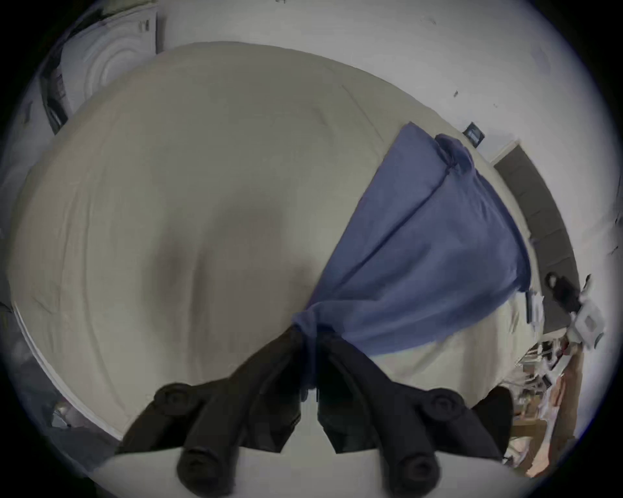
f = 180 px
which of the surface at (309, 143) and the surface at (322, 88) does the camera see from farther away The surface at (322, 88)
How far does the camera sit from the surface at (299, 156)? 6.6 inches
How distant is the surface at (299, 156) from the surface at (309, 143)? 0.9 inches
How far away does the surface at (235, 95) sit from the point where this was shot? 7.1 inches
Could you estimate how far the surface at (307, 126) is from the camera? 7.4 inches
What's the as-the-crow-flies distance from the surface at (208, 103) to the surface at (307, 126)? 5.4 inches
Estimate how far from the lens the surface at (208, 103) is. 6.4 inches
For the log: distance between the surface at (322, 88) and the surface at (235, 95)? 6.8 inches
